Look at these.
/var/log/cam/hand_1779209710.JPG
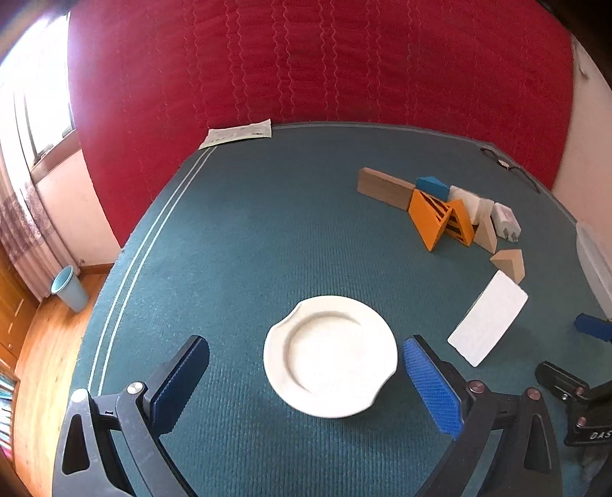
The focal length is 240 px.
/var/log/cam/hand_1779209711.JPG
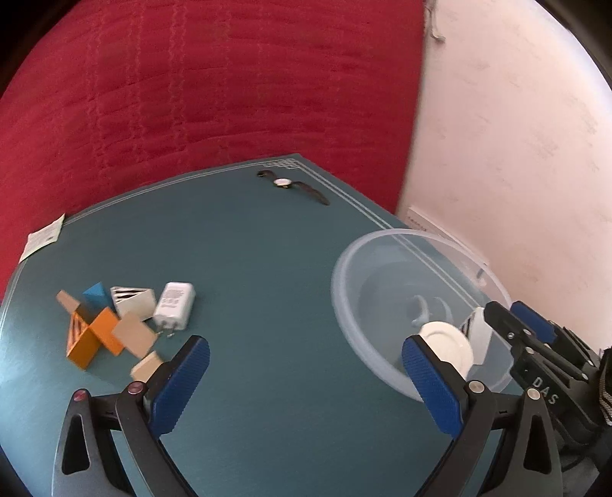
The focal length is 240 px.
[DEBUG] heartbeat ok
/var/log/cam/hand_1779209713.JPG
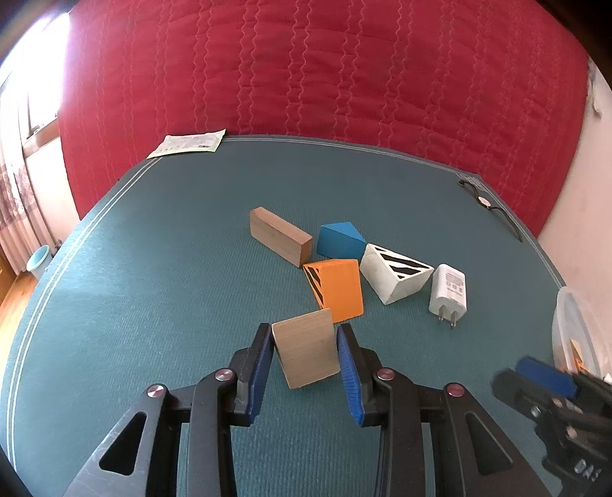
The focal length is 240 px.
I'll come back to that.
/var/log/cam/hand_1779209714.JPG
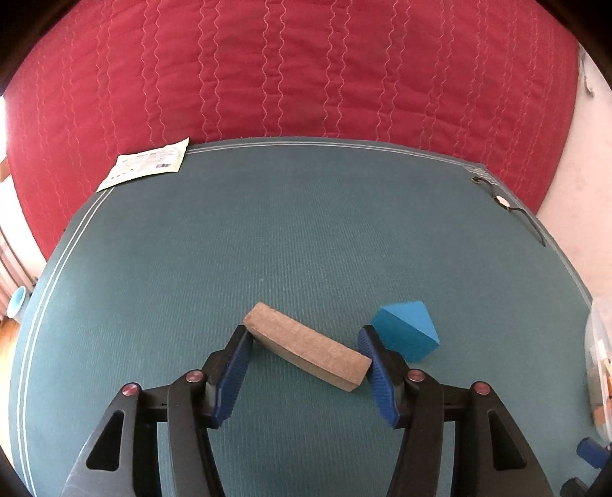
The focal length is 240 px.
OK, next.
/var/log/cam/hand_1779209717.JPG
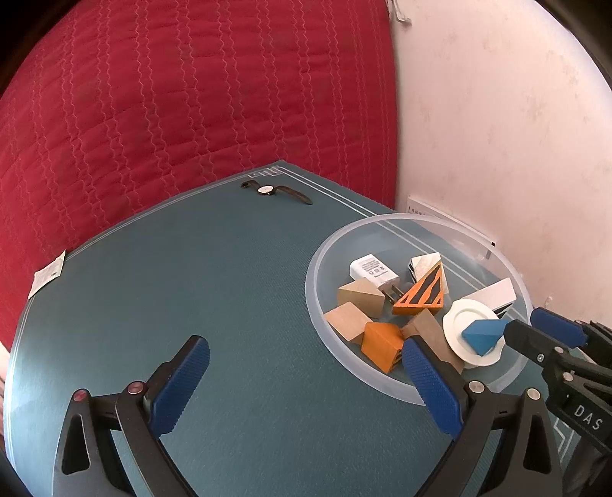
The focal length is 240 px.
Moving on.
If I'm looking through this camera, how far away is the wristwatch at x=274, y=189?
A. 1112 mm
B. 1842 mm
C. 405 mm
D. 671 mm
C

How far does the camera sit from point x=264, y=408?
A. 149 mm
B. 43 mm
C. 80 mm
A

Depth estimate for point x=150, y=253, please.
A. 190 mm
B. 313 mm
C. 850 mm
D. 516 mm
B

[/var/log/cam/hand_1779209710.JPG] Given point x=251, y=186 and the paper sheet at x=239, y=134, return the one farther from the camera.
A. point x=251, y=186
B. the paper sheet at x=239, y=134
B

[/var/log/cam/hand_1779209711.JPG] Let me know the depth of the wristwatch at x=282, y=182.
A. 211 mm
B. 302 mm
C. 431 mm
C

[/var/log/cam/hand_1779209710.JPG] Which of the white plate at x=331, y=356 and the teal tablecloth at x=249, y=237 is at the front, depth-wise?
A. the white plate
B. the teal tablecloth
A

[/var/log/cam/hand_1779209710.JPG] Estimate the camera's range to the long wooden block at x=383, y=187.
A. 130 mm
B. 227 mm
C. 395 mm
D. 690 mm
B

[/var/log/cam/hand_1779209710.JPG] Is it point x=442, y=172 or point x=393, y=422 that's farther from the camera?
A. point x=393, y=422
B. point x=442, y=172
B

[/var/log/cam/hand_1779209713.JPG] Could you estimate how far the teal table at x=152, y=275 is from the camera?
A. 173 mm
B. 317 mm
A

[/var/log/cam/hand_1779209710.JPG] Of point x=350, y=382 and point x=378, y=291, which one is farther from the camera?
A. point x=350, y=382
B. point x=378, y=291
B

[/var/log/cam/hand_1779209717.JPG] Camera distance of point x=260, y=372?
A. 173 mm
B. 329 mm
A

